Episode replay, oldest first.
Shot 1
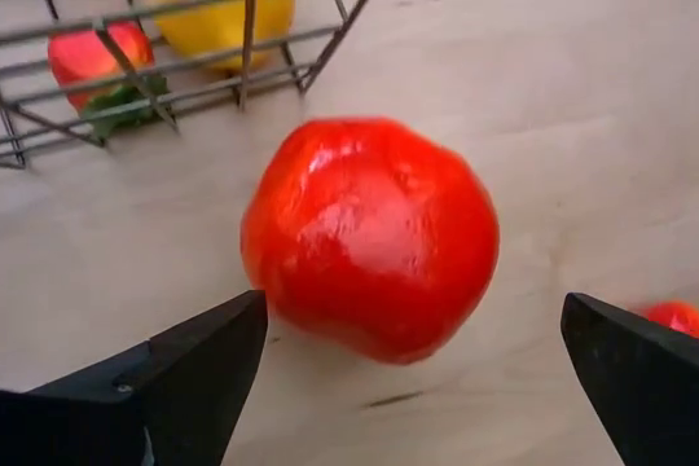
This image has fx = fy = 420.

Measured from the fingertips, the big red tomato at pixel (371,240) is 0.020 m away.
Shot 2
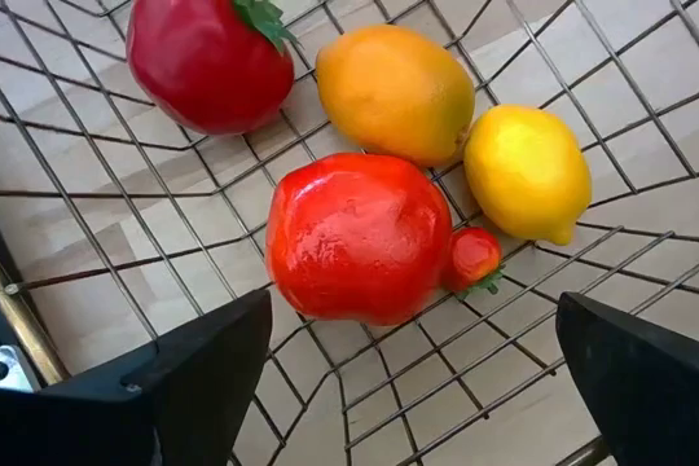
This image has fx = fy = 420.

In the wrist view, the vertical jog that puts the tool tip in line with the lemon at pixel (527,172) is 0.020 m up.
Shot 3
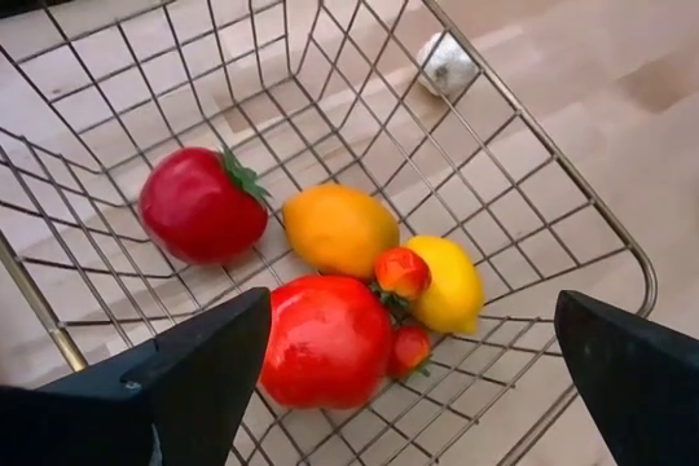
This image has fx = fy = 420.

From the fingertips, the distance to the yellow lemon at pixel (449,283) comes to 0.152 m.
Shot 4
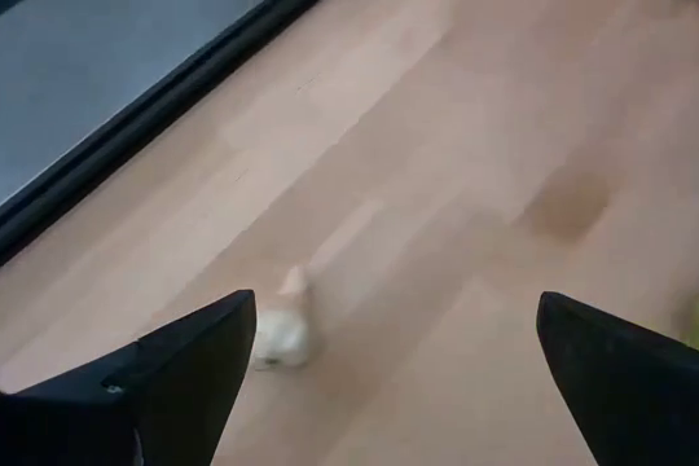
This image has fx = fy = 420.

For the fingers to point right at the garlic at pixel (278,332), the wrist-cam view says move down.
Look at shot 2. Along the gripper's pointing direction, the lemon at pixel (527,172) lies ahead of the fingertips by 0.081 m.
